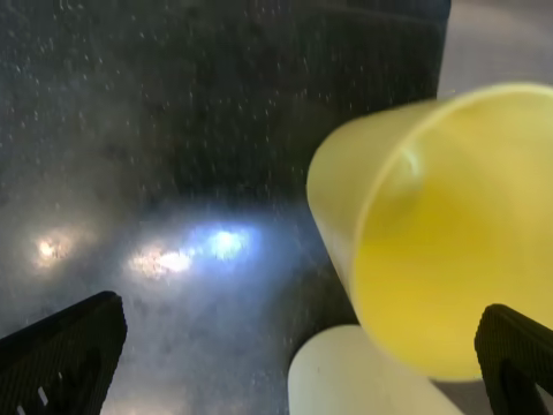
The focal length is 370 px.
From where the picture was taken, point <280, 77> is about 6 inches away.
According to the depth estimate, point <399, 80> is 6 inches from the camera.
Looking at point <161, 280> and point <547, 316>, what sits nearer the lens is point <547, 316>.
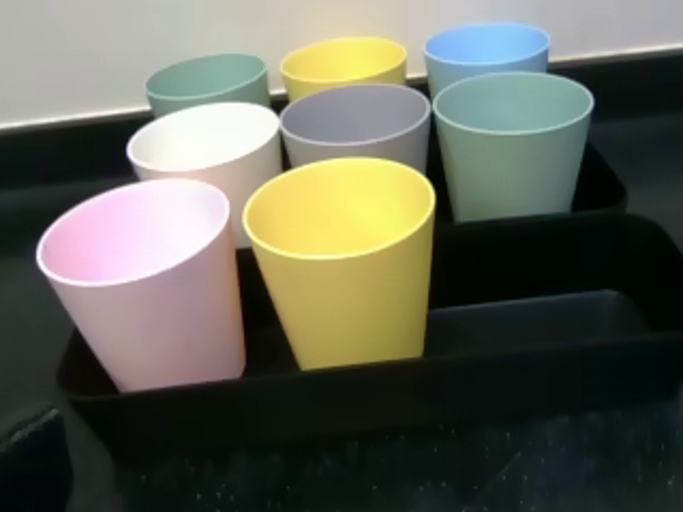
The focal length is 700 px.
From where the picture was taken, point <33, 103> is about 19 inches away.
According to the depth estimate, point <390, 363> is 10 inches from the camera.
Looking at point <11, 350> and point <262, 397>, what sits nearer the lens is point <262, 397>.
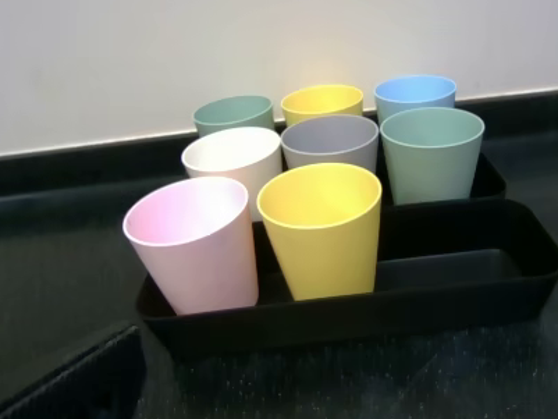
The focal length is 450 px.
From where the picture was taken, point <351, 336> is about 11 inches away.
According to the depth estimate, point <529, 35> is 17 inches from the camera.
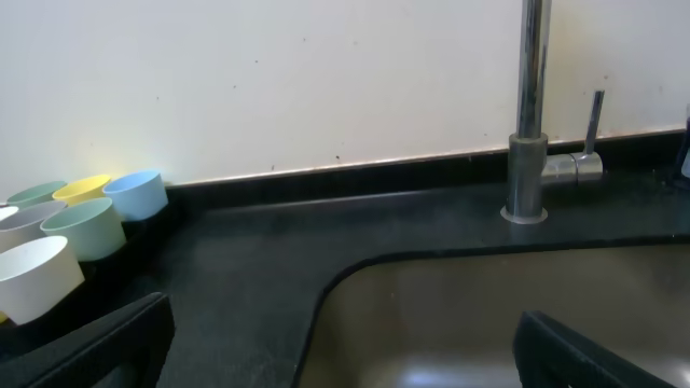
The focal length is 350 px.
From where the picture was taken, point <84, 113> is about 21 inches away.
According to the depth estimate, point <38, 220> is 19 inches from the camera.
